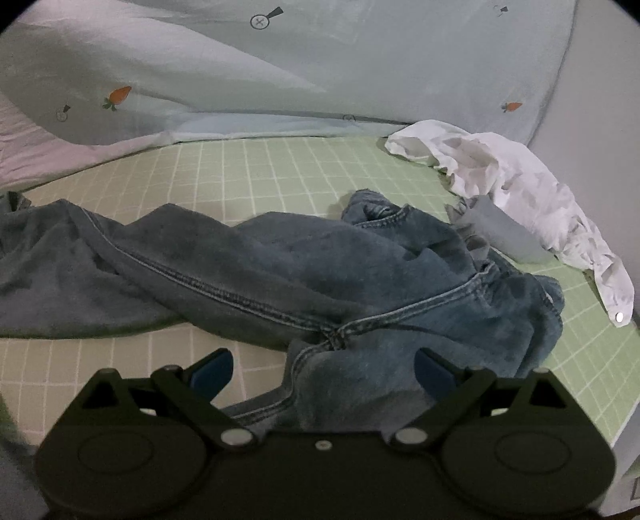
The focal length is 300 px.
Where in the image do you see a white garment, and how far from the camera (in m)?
(512, 188), 0.481 m

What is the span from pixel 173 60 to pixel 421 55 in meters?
0.440

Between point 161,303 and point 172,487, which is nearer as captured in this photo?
point 172,487

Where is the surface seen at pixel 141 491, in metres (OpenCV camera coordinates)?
(-0.032, 0.037, 0.034)

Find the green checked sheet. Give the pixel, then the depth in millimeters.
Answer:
(260, 176), 410 millimeters

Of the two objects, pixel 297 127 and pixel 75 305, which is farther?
pixel 297 127

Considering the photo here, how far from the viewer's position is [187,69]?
1.158 ft

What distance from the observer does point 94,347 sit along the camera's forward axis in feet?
0.666

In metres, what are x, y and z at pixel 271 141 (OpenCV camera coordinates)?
(-0.102, -0.246, 0.494)

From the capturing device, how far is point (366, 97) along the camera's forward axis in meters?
0.500

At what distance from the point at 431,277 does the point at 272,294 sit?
13.6 centimetres

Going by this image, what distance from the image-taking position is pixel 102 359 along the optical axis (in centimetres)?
19.8

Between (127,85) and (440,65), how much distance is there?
1.903 ft

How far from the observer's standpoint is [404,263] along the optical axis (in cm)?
25.3

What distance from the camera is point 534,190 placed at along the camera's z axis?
0.446 meters

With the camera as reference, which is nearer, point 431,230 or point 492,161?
point 431,230

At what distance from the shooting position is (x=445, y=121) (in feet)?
1.923

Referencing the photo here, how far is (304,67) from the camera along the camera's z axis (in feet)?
1.361

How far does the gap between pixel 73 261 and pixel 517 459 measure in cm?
39.1
